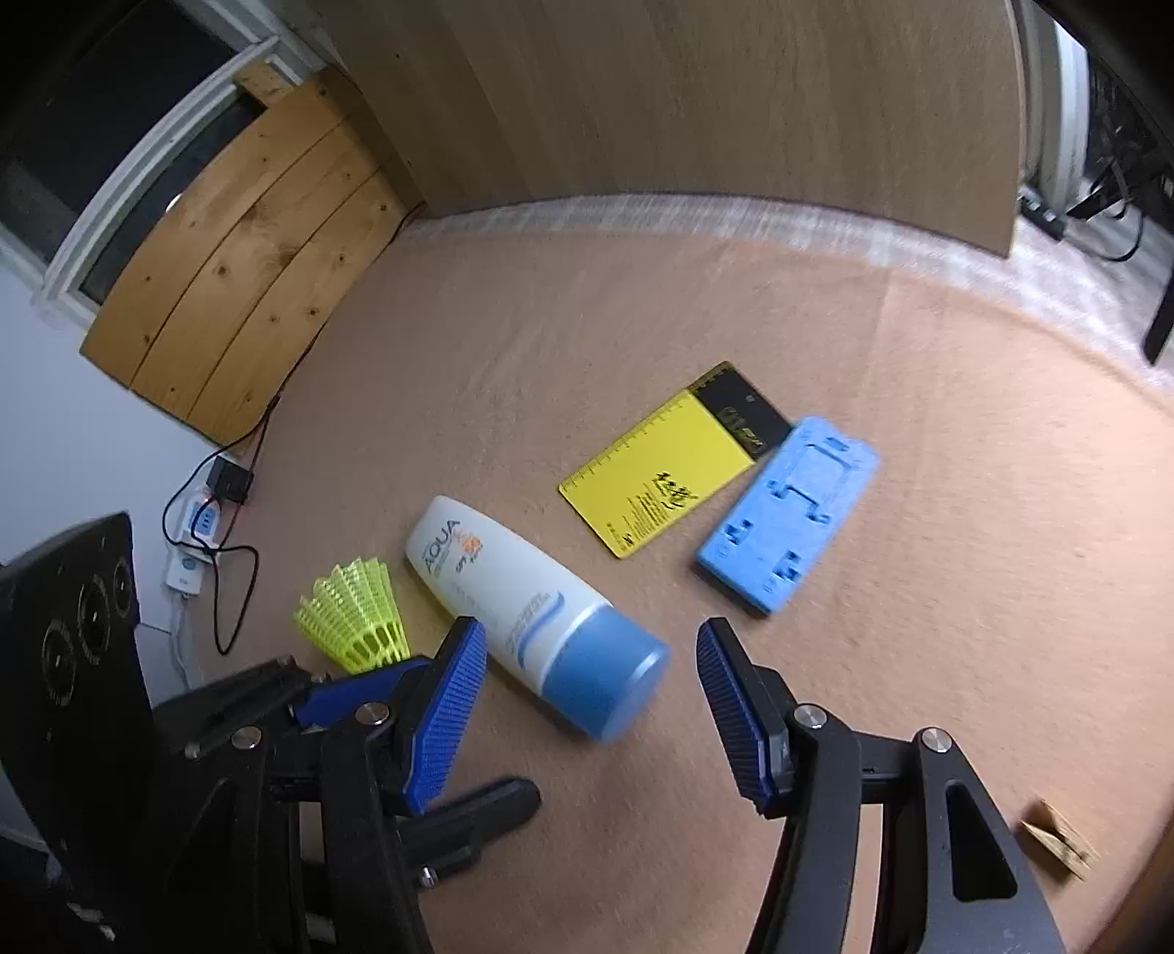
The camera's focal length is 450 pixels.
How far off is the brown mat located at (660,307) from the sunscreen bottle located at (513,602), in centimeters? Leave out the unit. 17.3
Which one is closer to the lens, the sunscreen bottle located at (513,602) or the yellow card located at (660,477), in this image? sunscreen bottle
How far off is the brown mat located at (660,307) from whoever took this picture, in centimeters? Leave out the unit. 22.9
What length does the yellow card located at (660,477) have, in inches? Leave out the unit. 3.8
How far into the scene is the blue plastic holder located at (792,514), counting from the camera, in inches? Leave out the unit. 6.1
